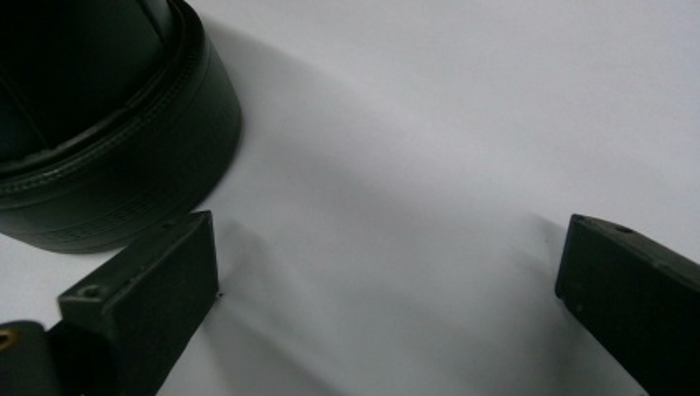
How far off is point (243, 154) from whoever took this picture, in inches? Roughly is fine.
It's about 5 in away.
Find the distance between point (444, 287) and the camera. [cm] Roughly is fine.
10 cm, roughly.
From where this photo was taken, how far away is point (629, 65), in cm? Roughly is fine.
I'd say 14 cm.
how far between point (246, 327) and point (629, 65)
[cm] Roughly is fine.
approx 17 cm
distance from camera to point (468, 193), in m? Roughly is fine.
The camera is 0.11 m from point (468, 193).
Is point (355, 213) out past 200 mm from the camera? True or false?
false
